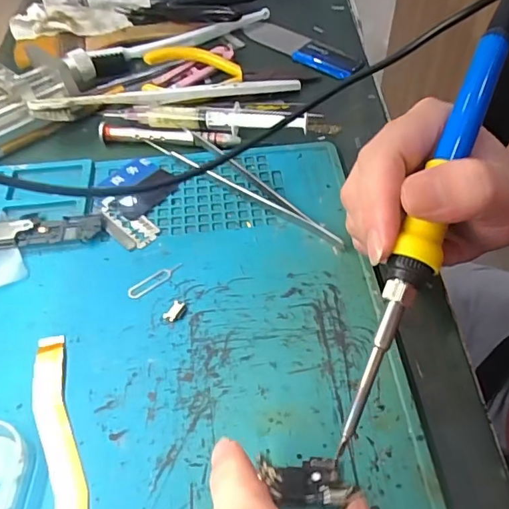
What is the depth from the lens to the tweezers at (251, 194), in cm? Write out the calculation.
Opposite edges: (150, 139), (343, 242)
True span parallel to the image plane: about 13.6 cm
Apparent span = sqrt((343 - 150)^2 + (242 - 139)^2) = 219 px
Focal length: about 480 px
Depth = focal length * true span / apparent span = 480 * 13.6 / 219 = 29.8 cm
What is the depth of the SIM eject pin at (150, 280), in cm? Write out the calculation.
Opposite edges: (128, 297), (180, 265)
True span parallel to the image plane: about 3.3 cm
Apparent span = sqrt((180 - 128)^2 + (297 - 265)^2) = 61 px
Depth = focal length * true span / apparent span = 480 * 3.3 / 61 = 26.0 cm
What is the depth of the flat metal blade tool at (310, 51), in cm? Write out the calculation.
Opposite edges: (249, 28), (353, 73)
True span parallel to the image plane: about 9.6 cm
Apparent span = sqrt((353 - 249)^2 + (73 - 28)^2) = 113 px
Depth = focal length * true span / apparent span = 480 * 9.6 / 113 = 40.8 cm
